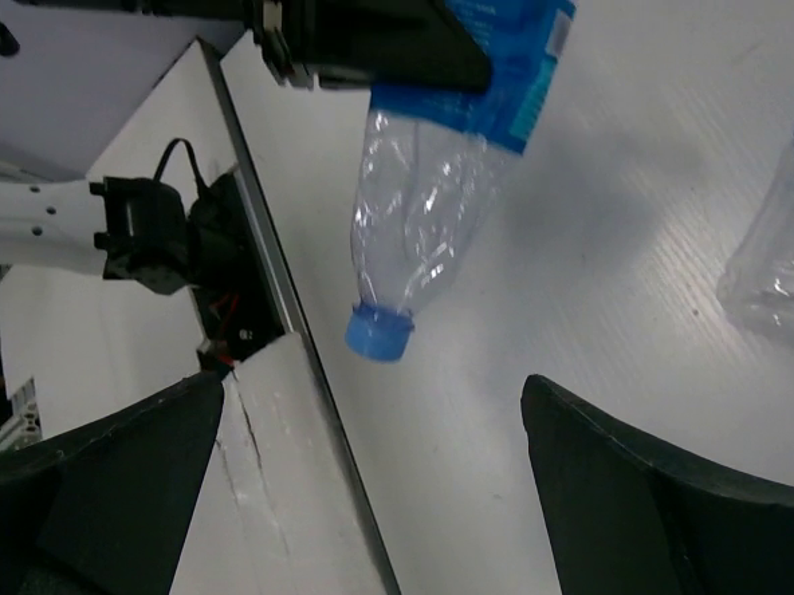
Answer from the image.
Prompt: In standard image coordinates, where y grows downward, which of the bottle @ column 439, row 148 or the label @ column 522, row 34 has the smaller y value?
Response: the label

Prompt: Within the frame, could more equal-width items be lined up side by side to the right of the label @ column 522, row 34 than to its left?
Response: no

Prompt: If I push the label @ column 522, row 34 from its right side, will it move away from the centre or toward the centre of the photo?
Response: toward the centre

